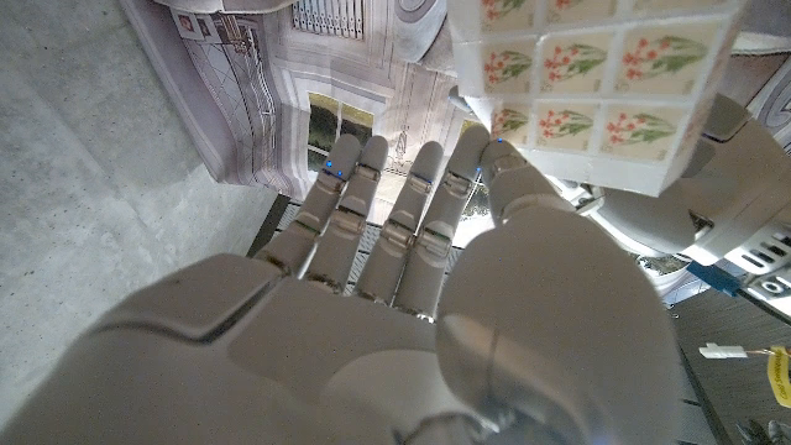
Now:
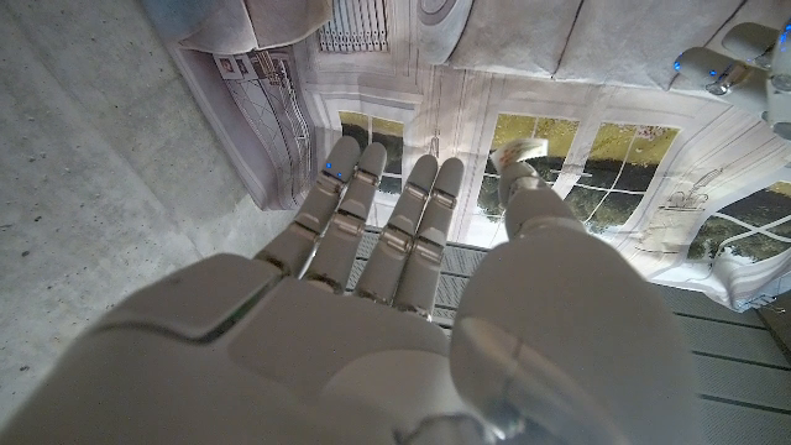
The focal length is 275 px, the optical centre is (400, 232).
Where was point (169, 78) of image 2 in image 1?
[115, 24]
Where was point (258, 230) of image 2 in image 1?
[212, 203]
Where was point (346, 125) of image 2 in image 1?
[315, 107]
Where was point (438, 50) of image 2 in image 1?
[412, 48]
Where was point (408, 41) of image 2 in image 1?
[384, 34]
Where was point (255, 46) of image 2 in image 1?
[220, 8]
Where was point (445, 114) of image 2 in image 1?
[415, 112]
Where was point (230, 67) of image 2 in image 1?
[190, 26]
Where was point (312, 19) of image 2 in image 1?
out of view
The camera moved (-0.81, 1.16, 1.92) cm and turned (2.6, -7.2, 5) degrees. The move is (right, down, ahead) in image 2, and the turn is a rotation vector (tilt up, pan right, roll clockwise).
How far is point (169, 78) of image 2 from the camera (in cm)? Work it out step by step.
Same point in image 1: (115, 24)
Lens distortion: small, but non-square pixels can throw off triangulation
Estimated depth ≈ 66.0 cm
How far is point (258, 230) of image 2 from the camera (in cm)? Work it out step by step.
Same point in image 1: (212, 203)
Lens distortion: small
With the camera's turn undone = (212, 203) rotated by (-2.6, 7.2, -5) degrees = (258, 231)
Parallax in y = 231 - 230 = 1 px, too small to triangulate
Estimated depth ≈ 113.8 cm
